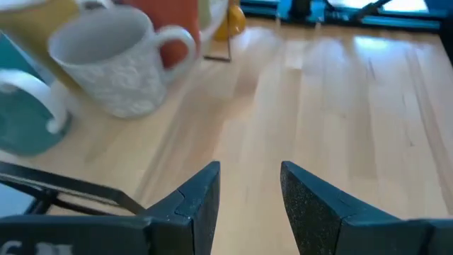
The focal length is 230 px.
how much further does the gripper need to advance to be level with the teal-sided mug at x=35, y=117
5.0 inches
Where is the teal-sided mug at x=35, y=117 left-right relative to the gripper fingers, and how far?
8.3 inches left
